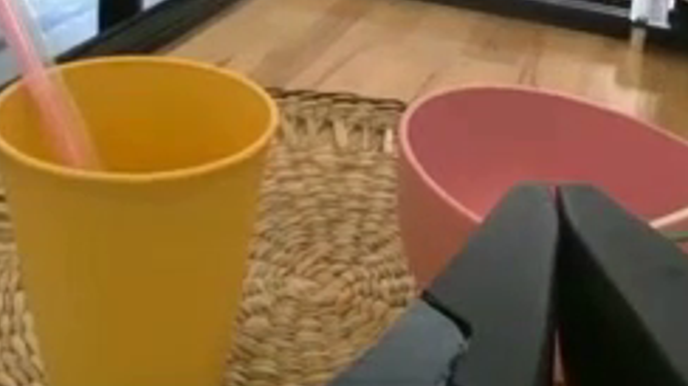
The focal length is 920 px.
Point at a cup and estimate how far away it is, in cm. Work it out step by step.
Location: (133, 229)
Edges: (15, 231), (252, 231)
Apparent span = 252 - 15 = 237 px
True span: about 6.7 cm
Depth = focal length * true span / apparent span = 920 * 6.7 / 237 = 26.0 cm
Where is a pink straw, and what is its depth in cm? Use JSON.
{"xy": [12, 15], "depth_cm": 24.7}
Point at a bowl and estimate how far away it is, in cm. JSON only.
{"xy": [489, 136], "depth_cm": 40.3}
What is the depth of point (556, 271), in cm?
8.4
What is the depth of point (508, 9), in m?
0.778
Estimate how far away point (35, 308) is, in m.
0.276
